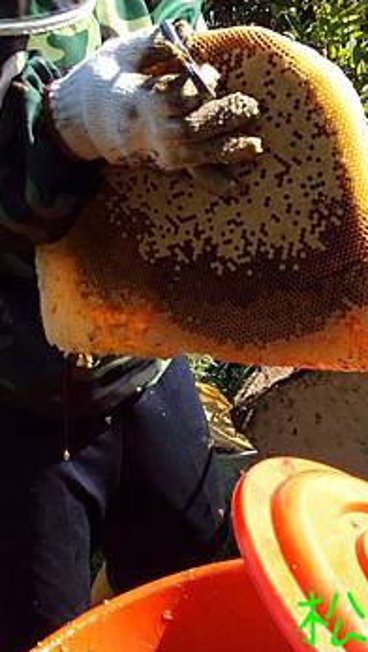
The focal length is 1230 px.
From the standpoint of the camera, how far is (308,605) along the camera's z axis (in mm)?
1327

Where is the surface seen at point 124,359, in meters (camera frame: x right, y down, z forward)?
(-0.09, 0.05, 1.91)

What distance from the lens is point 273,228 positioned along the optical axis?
4.73 feet

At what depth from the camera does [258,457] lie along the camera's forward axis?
2.73m

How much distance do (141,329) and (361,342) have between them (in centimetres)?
28

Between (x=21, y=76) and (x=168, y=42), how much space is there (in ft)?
0.74

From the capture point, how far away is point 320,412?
8.47 feet

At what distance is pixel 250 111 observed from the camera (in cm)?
136

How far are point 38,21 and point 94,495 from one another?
2.50ft

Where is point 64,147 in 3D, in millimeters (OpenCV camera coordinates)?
(-136, -203, 1387)

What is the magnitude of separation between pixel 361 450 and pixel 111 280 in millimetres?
1193

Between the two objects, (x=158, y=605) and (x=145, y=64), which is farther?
(x=158, y=605)

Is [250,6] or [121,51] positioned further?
[250,6]

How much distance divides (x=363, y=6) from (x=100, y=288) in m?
2.28

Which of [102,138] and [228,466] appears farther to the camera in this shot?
[228,466]

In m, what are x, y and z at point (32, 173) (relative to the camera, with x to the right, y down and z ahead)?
(-0.17, -0.17, 1.38)

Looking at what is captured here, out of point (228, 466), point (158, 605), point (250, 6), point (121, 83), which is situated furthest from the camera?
point (250, 6)

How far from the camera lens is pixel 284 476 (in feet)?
5.15

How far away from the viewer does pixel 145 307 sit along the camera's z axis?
5.01 ft

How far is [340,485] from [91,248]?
1.48 ft

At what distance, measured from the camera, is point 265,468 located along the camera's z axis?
1.57 meters

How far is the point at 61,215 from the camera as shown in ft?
4.67

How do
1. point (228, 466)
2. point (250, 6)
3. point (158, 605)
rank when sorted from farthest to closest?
point (250, 6)
point (228, 466)
point (158, 605)
